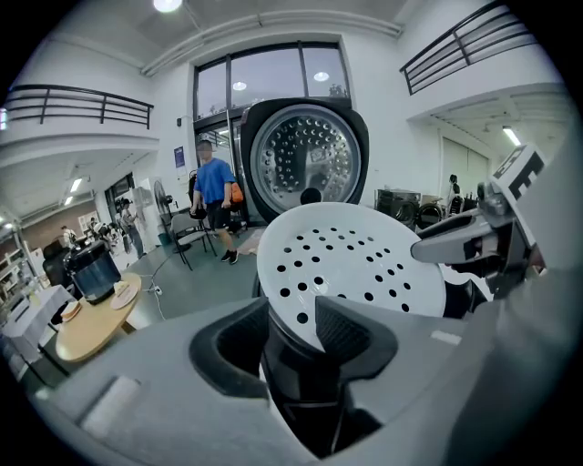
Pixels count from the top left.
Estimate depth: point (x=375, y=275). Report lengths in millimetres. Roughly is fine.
142 mm
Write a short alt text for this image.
Wide-angle gripper view of a white disc with holes in a bright, high-ceilinged room.
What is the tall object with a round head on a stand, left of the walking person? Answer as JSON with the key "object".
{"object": "fan"}
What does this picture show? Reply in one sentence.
A fisheye view from a gripper shows a white perforated disc in front of an open round-doored appliance, in a large white room with a balcony, tables, chairs and a person walking by.
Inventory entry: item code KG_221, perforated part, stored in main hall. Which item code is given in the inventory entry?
The item code given is KG_221.
